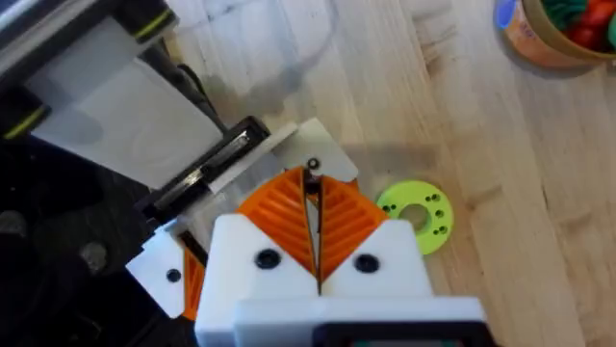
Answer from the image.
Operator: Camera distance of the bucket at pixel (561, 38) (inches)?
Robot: Approx. 12.0 inches.
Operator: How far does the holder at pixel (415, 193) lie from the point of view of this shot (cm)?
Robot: Approx. 40.1 centimetres.
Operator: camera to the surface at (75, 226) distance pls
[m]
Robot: Approx. 1.400 metres.
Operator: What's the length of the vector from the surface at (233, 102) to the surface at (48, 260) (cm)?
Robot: Approx. 145.5 centimetres.
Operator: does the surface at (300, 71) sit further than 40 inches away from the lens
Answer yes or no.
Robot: No.
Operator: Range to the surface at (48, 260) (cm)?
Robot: Approx. 141.4 centimetres.
